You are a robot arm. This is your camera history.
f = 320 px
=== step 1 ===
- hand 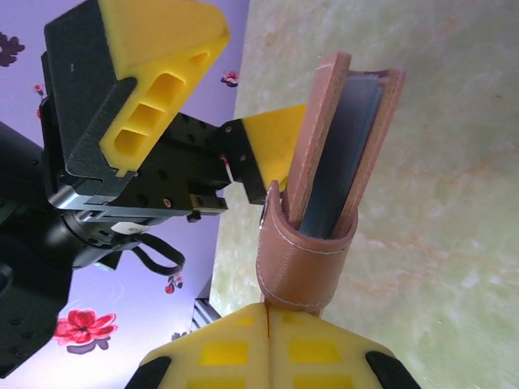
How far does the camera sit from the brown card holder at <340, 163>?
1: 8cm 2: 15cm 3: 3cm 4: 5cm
1
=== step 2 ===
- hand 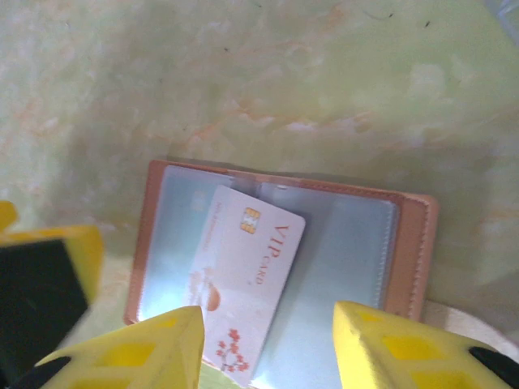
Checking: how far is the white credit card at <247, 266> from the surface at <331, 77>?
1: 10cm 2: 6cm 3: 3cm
1
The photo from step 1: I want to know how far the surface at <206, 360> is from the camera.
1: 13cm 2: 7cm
2
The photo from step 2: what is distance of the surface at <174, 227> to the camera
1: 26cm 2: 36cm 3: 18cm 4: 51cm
3
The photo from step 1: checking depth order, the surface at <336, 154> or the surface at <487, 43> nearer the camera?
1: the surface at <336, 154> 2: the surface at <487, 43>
1
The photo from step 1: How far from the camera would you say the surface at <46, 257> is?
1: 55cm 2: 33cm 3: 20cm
3
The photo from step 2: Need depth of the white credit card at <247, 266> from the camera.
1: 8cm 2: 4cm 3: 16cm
3
